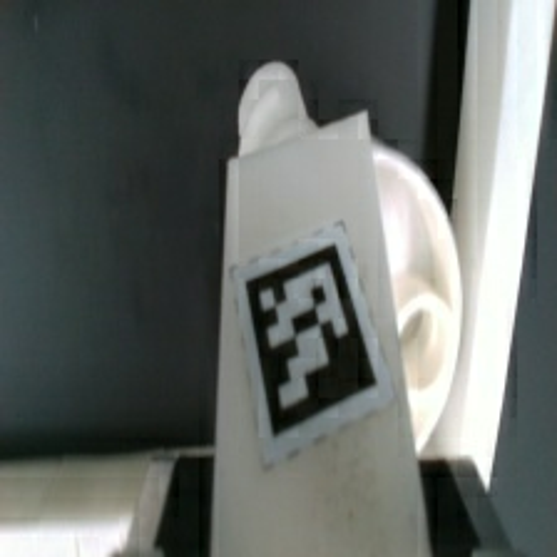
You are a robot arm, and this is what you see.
**Pixel 312,68 vs pixel 508,476, which is nearer the lens?**
pixel 312,68

**Is the gap between the camera and pixel 404,187 smaller than 400 mm? Yes or no?**
yes

**what is distance between the round seat disc at 423,287 and pixel 508,476
Answer in millimetres.**
121

**Give me the depth of the round seat disc at 423,287. Answer in millimetres.**
183

**the depth at pixel 277,60? Answer in millimetres.**
181

